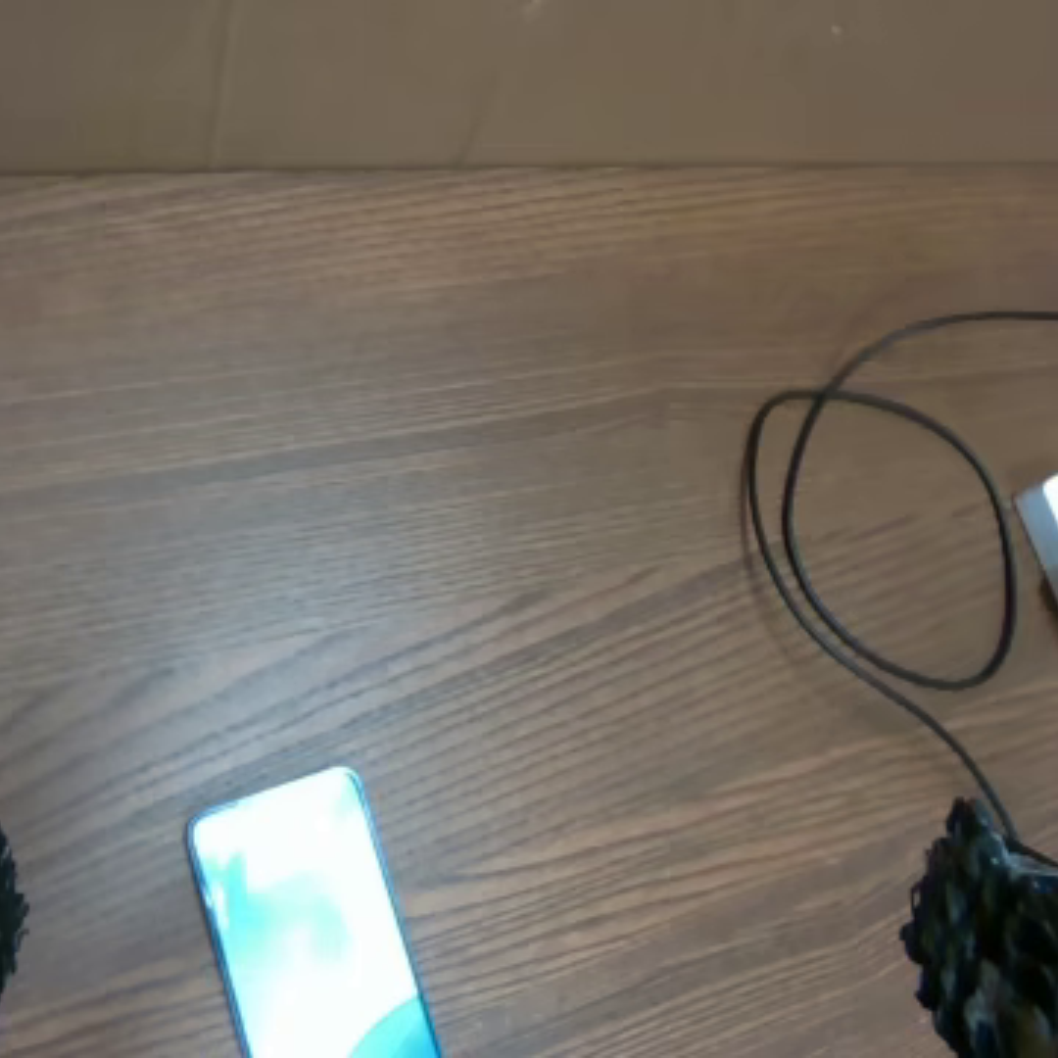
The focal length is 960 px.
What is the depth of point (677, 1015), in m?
0.45
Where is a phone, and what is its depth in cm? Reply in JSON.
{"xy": [283, 847], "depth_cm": 40.9}
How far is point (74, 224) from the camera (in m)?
0.47
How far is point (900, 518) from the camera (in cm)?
59.5
